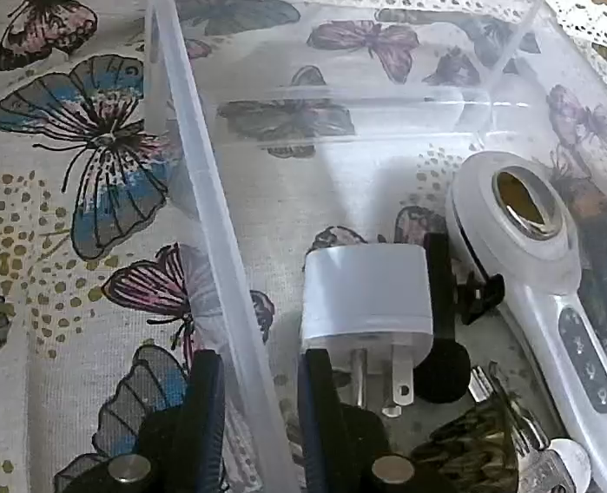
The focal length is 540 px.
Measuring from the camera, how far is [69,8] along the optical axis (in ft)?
0.68

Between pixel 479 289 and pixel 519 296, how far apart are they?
0.57 inches

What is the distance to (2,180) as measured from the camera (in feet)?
0.58

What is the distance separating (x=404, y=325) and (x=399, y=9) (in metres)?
0.12

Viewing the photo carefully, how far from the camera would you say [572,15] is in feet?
1.08

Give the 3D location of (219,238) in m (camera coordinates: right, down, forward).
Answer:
(-0.017, -0.002, 0.105)

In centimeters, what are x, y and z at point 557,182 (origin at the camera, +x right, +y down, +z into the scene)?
(10.6, -2.6, 20.4)

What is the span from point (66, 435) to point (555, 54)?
0.741ft

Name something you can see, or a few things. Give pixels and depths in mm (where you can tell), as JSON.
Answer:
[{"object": "white plug adapter", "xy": [367, 300], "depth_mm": 145}, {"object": "dark patterned clip", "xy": [472, 439], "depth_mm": 151}, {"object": "clear plastic bin", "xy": [207, 157]}, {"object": "butterfly-print cloth", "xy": [56, 211], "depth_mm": 175}]

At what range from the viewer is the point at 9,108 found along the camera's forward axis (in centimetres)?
19.1

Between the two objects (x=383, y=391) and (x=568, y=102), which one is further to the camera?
(x=568, y=102)

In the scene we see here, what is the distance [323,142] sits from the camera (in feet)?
0.72

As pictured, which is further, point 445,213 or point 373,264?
point 445,213

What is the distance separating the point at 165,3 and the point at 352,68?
0.09 metres

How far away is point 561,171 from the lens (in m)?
0.20

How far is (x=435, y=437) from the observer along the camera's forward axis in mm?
153

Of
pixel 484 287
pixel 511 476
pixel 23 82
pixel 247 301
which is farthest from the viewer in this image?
pixel 23 82

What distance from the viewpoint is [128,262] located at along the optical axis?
0.563 ft
